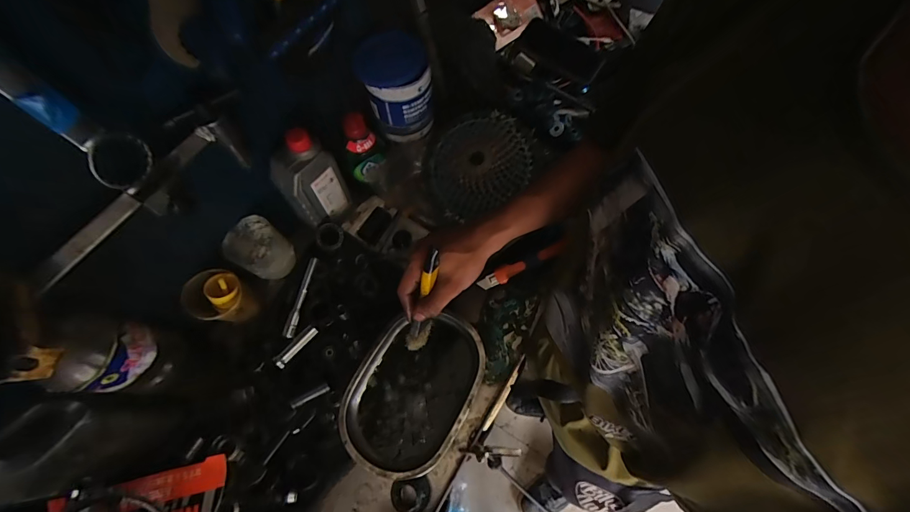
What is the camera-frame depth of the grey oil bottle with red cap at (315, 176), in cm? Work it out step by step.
Opposite edges: (286, 132), (345, 213)
Actual size across the view ≈ 14.7 cm
Apparent size = √((345 − 286)² + (213 − 132)²) = 100 px
Focal length ≈ 380 px
Depth = focal length × actual size / apparent size = 380 × 14.7 / 100 = 55.9 cm
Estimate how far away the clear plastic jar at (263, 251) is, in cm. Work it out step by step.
Opposite edges: (234, 225), (286, 276)
Actual size across the view ≈ 10.7 cm
Apparent size = √((286 − 234)² + (276 − 225)²) = 73 px
Depth = focal length × actual size / apparent size = 380 × 10.7 / 73 = 55.7 cm
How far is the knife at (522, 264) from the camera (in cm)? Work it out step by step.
Opposite edges: (478, 286), (566, 242)
Actual size across the view ≈ 14.8 cm
Apparent size = √((566 − 478)² + (286 − 242)²) = 98 px
Depth = focal length × actual size / apparent size = 380 × 14.8 / 98 = 57.4 cm
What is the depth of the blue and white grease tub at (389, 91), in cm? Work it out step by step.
Opposite edges: (379, 33), (424, 136)
Actual size across the view ≈ 17.3 cm
Apparent size = √((424 − 379)² + (136 − 33)²) = 112 px
Depth = focal length × actual size / apparent size = 380 × 17.3 / 112 = 58.7 cm
